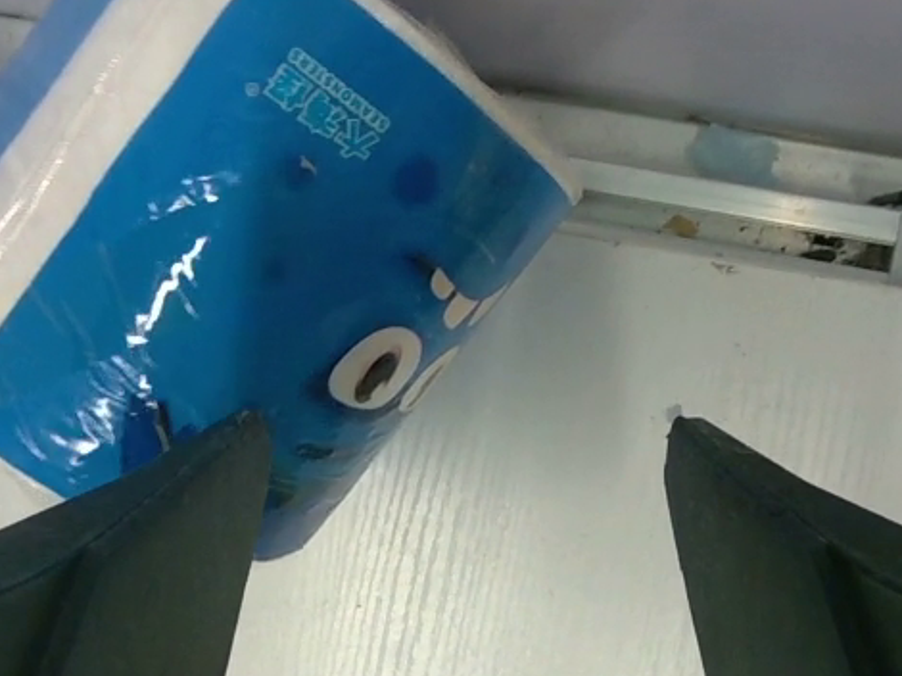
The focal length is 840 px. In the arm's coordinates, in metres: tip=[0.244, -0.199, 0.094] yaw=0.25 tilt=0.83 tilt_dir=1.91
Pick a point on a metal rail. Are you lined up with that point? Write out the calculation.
Metal rail: pixel (749, 204)
Going straight down, the gripper lands at: (500, 376)
Gap right in the picture ≈ 0.073 m
Gap up in the picture ≈ 0.051 m
Picture right, in the arm's axes = (cos(yaw), sin(yaw)) = (cos(0.25), sin(0.25)) = (0.969, 0.247)
Picture up, in the arm's axes = (-sin(yaw), cos(yaw)) = (-0.247, 0.969)
Move = gap right × picture right + gap up × picture up = 0.073 × (0.969, 0.247) + 0.051 × (-0.247, 0.969) = (0.058, 0.067) m
Target = tip + move = (0.244, -0.199) + (0.058, 0.067) = (0.302, -0.132) m
Distance to move = √(0.058² + 0.067²) = 0.089 m
Lined up (within 0.02 m)? 0.089 ≥ 0.02, so no
